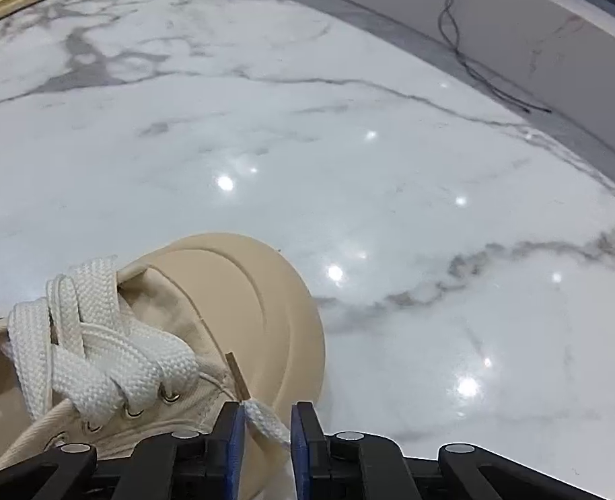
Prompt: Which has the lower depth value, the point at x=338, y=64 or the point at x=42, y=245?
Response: the point at x=42, y=245

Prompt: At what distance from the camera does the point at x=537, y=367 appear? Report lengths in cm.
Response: ~25 cm

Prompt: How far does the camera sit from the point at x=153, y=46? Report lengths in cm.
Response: ~45 cm

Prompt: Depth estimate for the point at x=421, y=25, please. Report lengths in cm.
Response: ~153 cm

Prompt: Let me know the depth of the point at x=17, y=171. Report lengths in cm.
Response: ~31 cm

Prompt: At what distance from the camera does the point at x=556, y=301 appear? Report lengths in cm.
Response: ~29 cm

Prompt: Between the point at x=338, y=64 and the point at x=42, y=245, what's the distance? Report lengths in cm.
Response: ~31 cm

